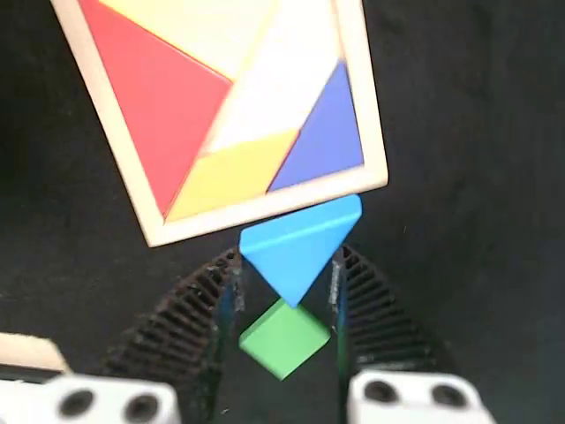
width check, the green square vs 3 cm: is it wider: Yes.
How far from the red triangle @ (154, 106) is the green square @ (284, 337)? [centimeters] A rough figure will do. About 14 cm.
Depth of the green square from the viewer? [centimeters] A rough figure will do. About 22 cm.
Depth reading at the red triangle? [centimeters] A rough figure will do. About 18 cm.
